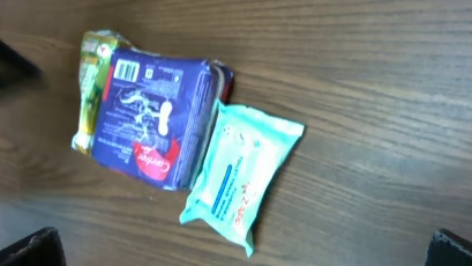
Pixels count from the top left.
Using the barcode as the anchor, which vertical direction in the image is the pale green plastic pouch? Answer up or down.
down
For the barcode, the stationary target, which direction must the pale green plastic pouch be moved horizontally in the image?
left
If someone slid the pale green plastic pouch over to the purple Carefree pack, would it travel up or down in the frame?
up
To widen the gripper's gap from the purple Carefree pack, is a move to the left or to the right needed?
right
